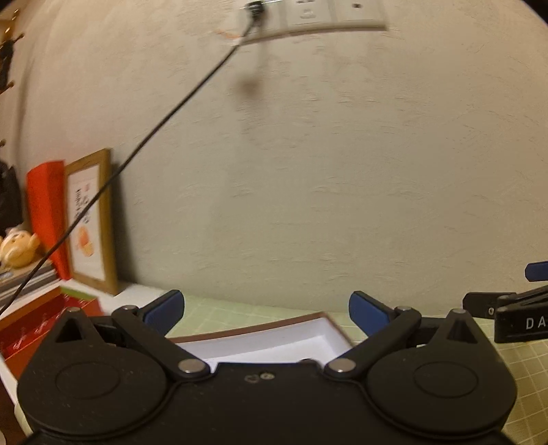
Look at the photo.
- Distance of pixel column 377, row 73 from the lens? (in inches)
- about 12.6in
- Tell me how far into the scene pixel column 340, row 75 sits, measured from the camera. (in inches)
- about 13.4in
- Estimate how far from the lens pixel column 260, row 74 is. (in inches)
- about 14.9in
- Which sits further from the lens, pixel column 452, row 225 or pixel column 233, row 413?
- pixel column 452, row 225
- Quick one: depth of pixel column 348, row 275? (in inches)
- about 16.6in
- Looking at this photo, what's the depth of pixel column 401, row 74? (in inches)
- about 12.1in
